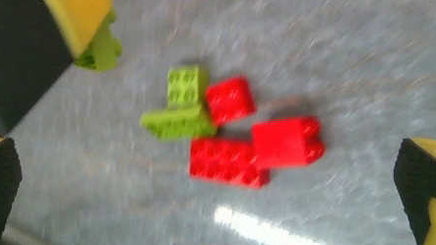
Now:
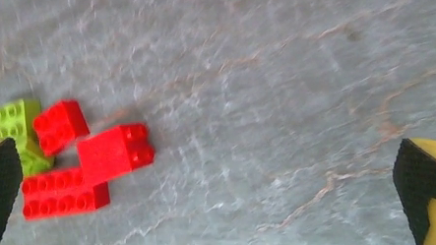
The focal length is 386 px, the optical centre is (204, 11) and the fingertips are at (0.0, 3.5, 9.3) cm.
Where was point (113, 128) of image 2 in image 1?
[290, 119]
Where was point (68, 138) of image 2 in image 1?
[236, 113]
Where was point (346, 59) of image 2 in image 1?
out of view
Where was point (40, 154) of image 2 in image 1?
[208, 121]
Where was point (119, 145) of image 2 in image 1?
[296, 136]
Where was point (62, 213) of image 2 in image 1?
[225, 180]
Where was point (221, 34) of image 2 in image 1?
[421, 46]
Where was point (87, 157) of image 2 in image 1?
[261, 140]
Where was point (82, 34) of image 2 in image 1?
[259, 14]
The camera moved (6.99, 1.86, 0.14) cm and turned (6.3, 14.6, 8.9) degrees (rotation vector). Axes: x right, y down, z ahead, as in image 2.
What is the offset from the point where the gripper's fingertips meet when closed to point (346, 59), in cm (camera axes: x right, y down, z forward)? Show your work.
In image 1: out of view, so can't triangulate
Estimated depth ≈ 25.3 cm
Right of the camera = (x − centre x) × depth / focal length = (346 − 204) × 25.3 / 386 = 9.3 cm
Down from the camera = (y − centre y) × depth / focal length = (59 − 11) × 25.3 / 386 = 3.1 cm
From the fingertips = (right, down, depth) − fingertips = (9.3, 3.1, 25.3) − (0.0, 3.5, 9.3) = (9.3, -0.4, 16.0) cm
Would the fingertips close on that exact spot? no
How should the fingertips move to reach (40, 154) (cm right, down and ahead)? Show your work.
In image 1: (208, 121)
Lens distortion: small
Without the rotation = (208, 121) rotated by (-6.3, -14.6, -8.9) degrees = (128, 178)
Shift in x = 128 − 40 = 88 px
Pixels from centre = 128 − 204 = -76 px
Depth = (focal length × move right − pixels from centre × move ahead) / shift = (386 × 6.99 − (-76) × 0.14) / 88 = (2698.14 − (-10.64)) / 88 = 2708.78 / 88 = 30.8 cm
Right of the camera ≈ -13.2 cm
Down from the camera ≈ 11.6 cm
From the fingertips = (right, down, depth) − fingertips = (-13.2, 11.6, 30.8) − (0.0, 3.5, 9.3) = (-13.2, 8.1, 21.5) cm
Would the fingertips close on that exact spot? no
